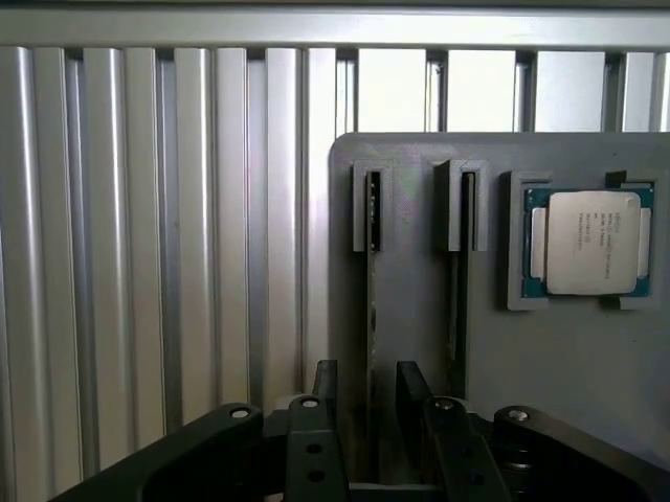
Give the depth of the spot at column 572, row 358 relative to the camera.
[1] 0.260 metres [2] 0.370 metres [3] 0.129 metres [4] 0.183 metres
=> 4
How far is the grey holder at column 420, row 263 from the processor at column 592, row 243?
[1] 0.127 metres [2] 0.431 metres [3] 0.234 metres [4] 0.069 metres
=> 4
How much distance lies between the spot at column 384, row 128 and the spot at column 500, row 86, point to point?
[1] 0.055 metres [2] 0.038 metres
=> 1
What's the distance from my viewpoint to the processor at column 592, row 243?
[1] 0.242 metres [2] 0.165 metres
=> 2
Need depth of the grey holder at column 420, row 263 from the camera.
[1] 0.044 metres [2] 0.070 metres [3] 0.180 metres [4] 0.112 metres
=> 3
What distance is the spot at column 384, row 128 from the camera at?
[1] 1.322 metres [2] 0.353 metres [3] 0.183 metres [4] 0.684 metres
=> 3
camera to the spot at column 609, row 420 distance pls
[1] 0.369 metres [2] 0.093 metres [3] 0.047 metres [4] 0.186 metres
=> 4
